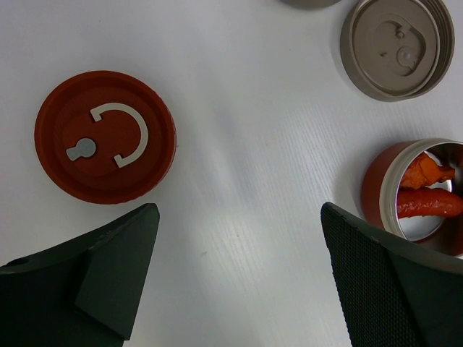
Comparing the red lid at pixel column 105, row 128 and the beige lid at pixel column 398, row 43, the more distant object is the beige lid.
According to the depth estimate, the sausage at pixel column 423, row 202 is eleven inches from the camera.
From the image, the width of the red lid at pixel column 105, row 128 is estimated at four inches.
